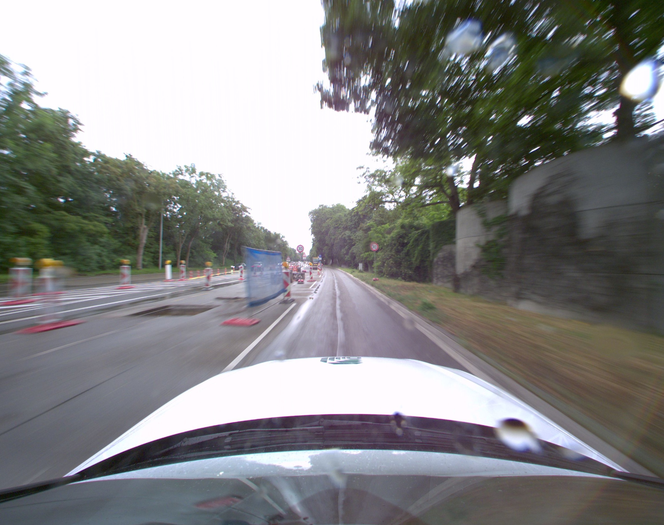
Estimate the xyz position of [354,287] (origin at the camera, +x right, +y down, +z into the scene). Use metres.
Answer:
(1.39, 1.54, 15.72)

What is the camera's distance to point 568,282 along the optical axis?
630 centimetres

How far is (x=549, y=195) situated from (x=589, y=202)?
94 cm

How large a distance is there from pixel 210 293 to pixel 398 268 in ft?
48.3

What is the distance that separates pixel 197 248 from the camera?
44552mm

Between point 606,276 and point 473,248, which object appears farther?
point 473,248

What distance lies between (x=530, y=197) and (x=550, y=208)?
0.76 meters

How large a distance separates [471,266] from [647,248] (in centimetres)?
634

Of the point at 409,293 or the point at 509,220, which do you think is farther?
the point at 409,293

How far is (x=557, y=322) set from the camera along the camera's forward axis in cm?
535

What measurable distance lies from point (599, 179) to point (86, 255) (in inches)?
1381

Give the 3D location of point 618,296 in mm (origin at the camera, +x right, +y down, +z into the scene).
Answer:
(6480, 771, 5532)

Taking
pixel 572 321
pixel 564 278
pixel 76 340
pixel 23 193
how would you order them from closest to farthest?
1. pixel 76 340
2. pixel 572 321
3. pixel 564 278
4. pixel 23 193

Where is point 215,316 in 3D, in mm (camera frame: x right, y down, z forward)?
(-3482, 1572, 7537)

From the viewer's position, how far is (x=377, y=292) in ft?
38.0

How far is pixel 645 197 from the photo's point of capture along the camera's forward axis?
5283 mm

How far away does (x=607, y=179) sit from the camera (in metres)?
5.71

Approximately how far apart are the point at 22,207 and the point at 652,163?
3207cm

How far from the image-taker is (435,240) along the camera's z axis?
16.7 metres

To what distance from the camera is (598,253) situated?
5.80 metres

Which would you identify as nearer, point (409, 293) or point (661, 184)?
point (661, 184)

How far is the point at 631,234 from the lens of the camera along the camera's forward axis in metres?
5.42

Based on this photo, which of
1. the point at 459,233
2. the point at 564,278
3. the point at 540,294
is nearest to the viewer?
the point at 564,278
